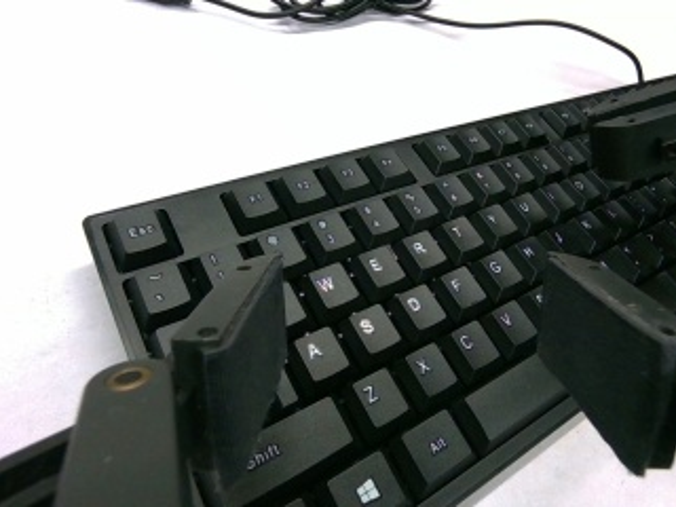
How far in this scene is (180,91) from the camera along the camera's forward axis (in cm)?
21.9

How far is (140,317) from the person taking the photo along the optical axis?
0.137m

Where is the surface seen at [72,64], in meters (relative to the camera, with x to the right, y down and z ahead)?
(-0.119, -0.086, 0.216)

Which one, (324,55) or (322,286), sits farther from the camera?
(324,55)

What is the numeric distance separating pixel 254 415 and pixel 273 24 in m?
0.248

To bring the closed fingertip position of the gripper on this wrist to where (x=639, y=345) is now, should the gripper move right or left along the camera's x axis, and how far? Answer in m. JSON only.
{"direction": "right", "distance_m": 0.027}

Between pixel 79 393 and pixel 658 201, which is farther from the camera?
pixel 658 201

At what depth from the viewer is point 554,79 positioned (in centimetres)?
29.8

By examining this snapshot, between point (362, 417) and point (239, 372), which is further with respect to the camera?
point (362, 417)

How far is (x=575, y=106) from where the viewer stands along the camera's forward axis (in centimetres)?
23.6

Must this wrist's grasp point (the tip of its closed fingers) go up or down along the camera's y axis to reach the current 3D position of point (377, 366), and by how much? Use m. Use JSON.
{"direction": "down", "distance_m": 0.028}

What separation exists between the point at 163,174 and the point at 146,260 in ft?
0.183

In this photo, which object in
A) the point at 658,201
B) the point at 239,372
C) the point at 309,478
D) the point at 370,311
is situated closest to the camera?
the point at 239,372

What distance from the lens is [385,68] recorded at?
263 millimetres

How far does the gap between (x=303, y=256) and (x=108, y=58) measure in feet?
0.496

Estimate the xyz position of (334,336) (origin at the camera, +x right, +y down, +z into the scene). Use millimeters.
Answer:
(-1, 25, 139)

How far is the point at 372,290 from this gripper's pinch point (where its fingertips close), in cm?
4.2

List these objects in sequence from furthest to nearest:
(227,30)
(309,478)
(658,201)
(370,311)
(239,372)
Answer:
(227,30) > (658,201) > (370,311) > (309,478) > (239,372)

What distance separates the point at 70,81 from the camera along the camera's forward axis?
210 millimetres

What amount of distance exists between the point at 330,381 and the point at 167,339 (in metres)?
0.047

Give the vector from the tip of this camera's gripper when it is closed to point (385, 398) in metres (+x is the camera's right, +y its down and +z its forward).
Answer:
(-0.006, 0.036, 0.021)

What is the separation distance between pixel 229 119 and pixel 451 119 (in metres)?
0.117

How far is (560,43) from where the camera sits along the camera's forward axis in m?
0.331

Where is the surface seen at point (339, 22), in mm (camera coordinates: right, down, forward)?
(1, -143, 282)

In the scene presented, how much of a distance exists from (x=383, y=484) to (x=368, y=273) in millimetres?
64

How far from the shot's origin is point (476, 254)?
6.74 inches

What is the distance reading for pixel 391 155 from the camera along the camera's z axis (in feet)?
0.611
